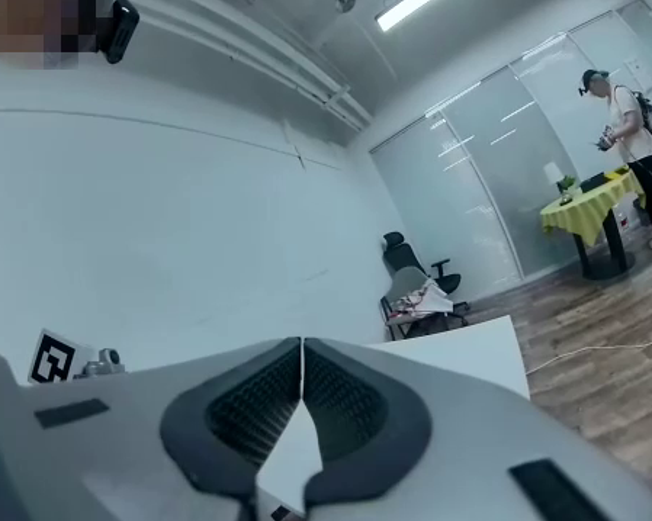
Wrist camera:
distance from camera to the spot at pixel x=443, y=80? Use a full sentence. From where the picture was taken, the spot at pixel x=443, y=80 is about 1.944 m away.
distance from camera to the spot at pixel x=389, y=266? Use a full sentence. From where the picture was taken, the spot at pixel x=389, y=266 is about 2.513 m away.
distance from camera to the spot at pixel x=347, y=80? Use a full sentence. From where the picture was taken, the spot at pixel x=347, y=80 is about 2.333 m away.
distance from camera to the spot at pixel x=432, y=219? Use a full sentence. From where the picture was taken, the spot at pixel x=432, y=219 is about 2.474 m away.
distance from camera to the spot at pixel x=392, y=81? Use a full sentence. From where the picture was taken, the spot at pixel x=392, y=81 is about 2.244 m away.
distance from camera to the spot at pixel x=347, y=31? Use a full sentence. From where the picture was taken, the spot at pixel x=347, y=31 is about 1.656 m away.
